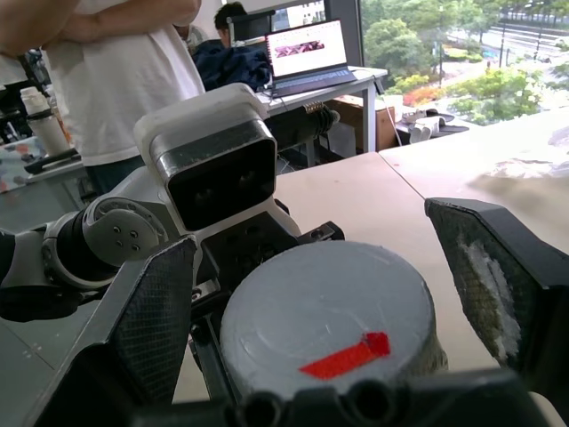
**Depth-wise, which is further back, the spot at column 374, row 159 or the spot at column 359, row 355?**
The spot at column 374, row 159.

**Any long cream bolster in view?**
Nope.

